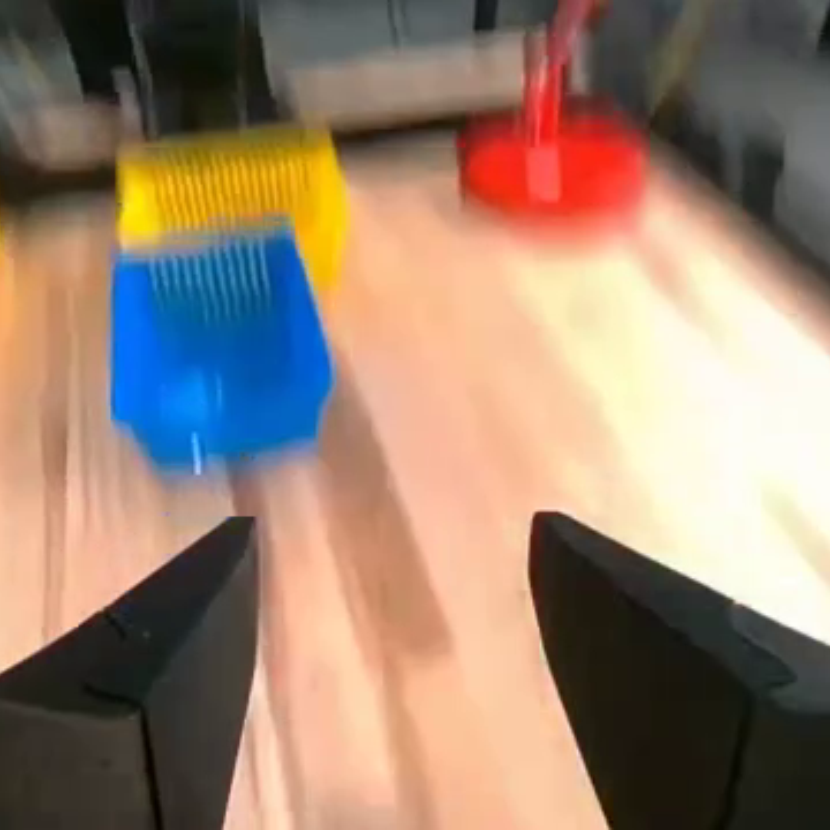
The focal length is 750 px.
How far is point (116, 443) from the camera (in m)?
0.44
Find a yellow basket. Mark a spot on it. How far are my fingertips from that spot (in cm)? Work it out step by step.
Where the fingertips would meet: at (405, 541), depth ≈ 10.9 cm
Yellow basket: at (222, 183), depth ≈ 55.1 cm
Ahead = object depth - fingertip depth = 55.1 - 10.9 = 44.2 cm
Right of the fingertips ≈ -9.3 cm
Down from the fingertips ≈ -19.0 cm
Straight-line distance = √(ahead² + right² + down²) = √(44.2² + (-9.3)² + (-19.0)²) = 49.0 cm
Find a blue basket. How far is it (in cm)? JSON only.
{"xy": [222, 370], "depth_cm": 48.0}
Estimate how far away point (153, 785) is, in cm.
6.0
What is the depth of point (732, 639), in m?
0.07
